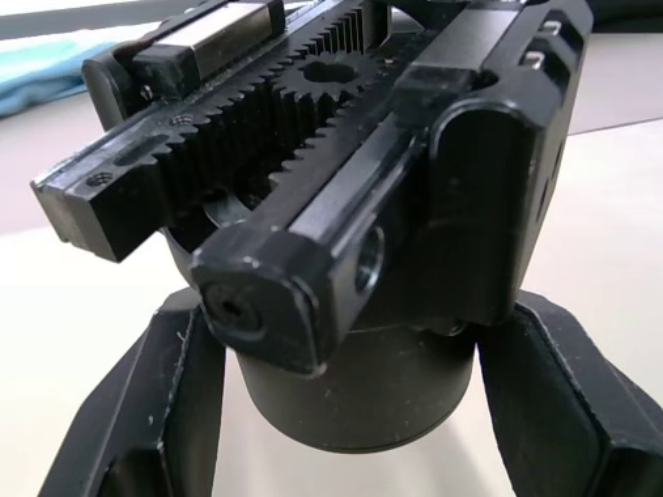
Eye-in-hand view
- camera depth of point (x=662, y=487): 2 inches.
- distance between point (x=156, y=208) and point (x=491, y=359): 2 inches.
- point (x=341, y=80) → point (x=647, y=398) length: 2 inches.
- point (x=491, y=359) or point (x=647, y=398) in front: Point (x=647, y=398).
- depth of point (x=341, y=80): 3 inches.
- camera-to-point (x=198, y=212) distance: 3 inches.
- point-to-point distance point (x=194, y=484)–point (x=662, y=487): 2 inches.
